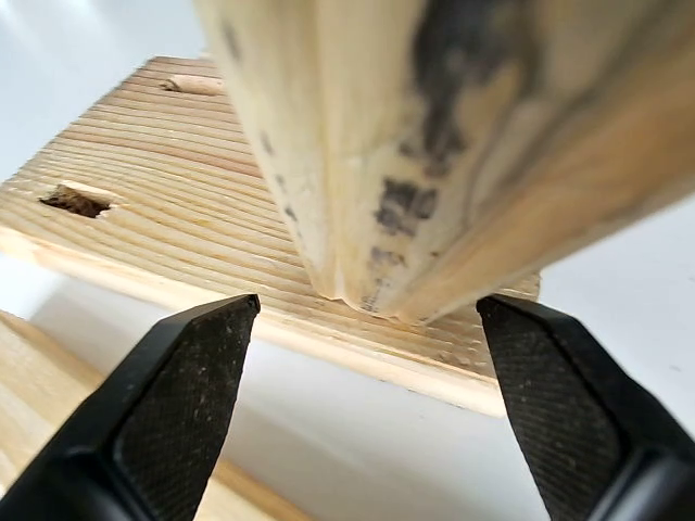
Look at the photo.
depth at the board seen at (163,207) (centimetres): 13.5
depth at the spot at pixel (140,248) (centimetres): 12.4
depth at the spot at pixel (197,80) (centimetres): 17.7
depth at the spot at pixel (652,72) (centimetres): 3.8
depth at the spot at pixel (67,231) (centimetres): 12.9
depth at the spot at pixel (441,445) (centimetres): 11.8
